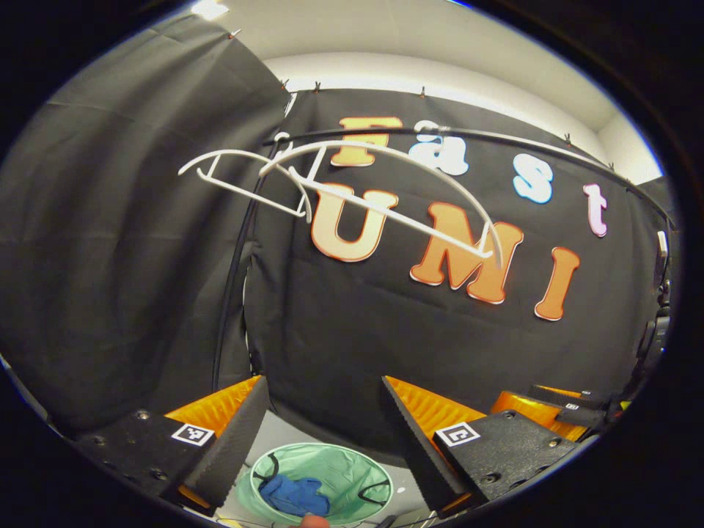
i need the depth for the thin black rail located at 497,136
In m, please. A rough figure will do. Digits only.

0.25

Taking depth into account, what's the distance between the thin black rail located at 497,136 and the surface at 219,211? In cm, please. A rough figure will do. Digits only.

85

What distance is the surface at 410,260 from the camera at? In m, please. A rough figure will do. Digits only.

0.78

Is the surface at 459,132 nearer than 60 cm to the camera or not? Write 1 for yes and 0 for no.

1

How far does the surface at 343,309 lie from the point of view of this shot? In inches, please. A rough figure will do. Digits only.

33

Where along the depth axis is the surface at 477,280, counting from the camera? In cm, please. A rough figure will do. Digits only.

71

